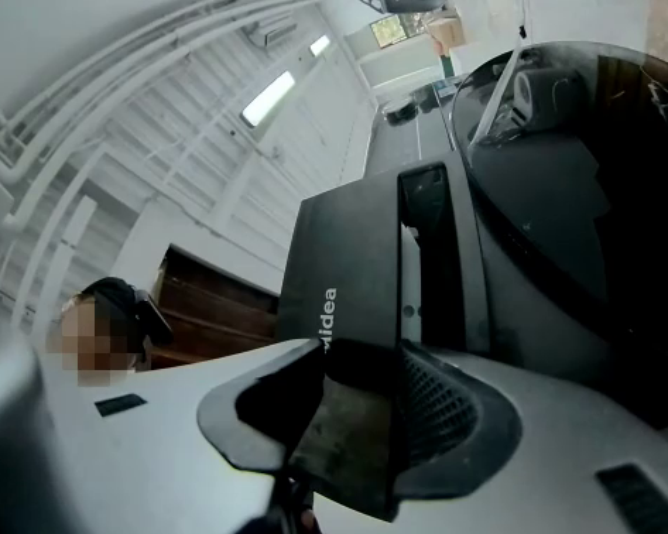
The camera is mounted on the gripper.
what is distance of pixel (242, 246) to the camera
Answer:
1.83 m, roughly.
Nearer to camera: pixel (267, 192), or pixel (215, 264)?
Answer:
Closer: pixel (215, 264)
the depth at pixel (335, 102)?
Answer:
Looks like 3.72 m.
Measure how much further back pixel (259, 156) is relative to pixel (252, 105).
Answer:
Pixel (259, 156) is farther by 0.35 m.
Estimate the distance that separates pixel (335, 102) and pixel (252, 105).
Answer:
That's roughly 2.88 m.
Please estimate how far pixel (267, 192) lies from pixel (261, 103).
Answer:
Close to 0.99 m.
